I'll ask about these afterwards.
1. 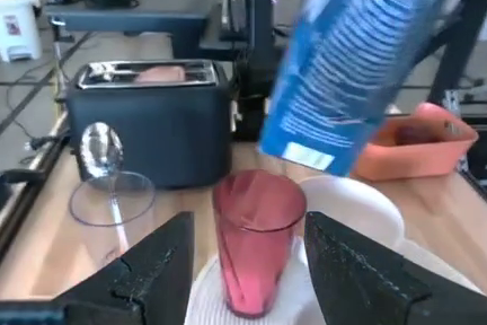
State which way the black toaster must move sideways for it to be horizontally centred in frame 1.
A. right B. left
A.
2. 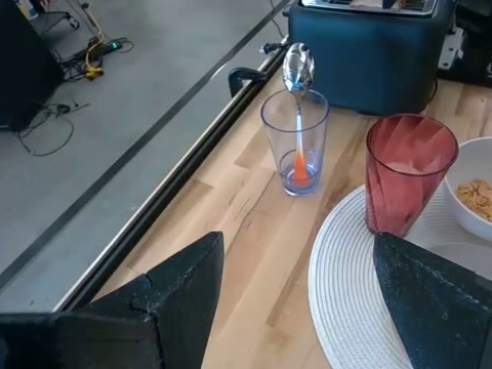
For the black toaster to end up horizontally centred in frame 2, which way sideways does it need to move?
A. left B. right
A.
